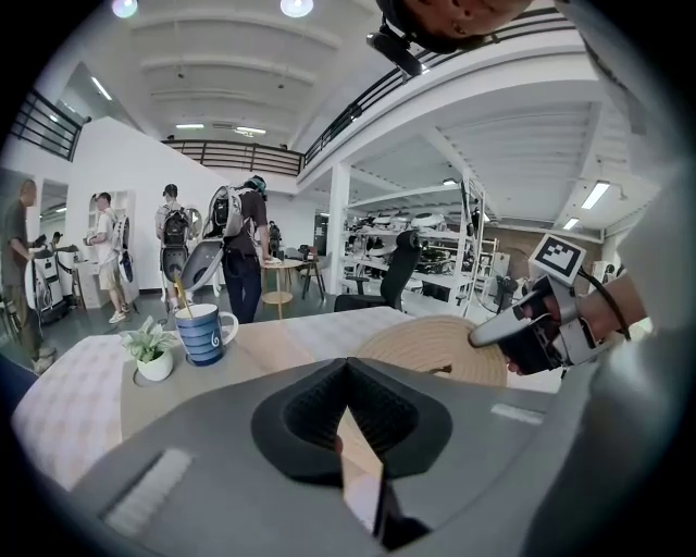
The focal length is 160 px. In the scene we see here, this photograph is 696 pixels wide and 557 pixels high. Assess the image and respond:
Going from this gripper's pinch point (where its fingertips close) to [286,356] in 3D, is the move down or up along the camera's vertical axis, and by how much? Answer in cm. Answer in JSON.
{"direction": "down", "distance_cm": 12.6}

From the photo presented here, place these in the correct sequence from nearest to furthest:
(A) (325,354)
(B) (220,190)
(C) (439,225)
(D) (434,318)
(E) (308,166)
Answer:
1. (D) (434,318)
2. (A) (325,354)
3. (B) (220,190)
4. (C) (439,225)
5. (E) (308,166)

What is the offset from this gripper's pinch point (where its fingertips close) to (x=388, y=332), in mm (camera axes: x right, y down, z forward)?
(49, 24, 109)

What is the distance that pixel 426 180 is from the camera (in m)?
3.19

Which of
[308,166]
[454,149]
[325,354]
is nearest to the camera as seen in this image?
[325,354]

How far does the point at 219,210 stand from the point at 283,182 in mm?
3839

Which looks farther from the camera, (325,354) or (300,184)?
(300,184)

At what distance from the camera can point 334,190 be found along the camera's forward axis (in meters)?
2.62

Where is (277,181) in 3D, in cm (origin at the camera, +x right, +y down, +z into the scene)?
(-196.6, -270.0, 402.1)

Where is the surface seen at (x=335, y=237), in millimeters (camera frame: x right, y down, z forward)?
(-212, -672, 2738)

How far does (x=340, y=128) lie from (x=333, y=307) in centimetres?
351.2

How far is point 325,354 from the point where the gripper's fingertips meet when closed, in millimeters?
287

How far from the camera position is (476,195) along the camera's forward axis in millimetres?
1288

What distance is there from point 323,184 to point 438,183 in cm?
281.6

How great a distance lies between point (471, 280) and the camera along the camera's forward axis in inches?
60.86

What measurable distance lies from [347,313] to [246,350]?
35.8cm

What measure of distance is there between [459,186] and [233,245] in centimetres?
192.7

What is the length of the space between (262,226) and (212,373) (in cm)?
138.4

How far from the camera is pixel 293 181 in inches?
167.02

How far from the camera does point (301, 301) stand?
253.3 centimetres

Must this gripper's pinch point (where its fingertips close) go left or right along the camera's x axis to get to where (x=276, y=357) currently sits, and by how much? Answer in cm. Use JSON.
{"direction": "left", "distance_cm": 16.6}

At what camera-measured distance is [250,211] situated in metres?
1.24

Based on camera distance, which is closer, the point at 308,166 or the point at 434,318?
the point at 434,318

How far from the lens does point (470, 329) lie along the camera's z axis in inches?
7.39

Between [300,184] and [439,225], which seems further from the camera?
[300,184]

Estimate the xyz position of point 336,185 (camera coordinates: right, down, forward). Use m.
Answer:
(-0.192, -1.551, 2.558)

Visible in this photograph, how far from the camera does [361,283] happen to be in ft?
5.46
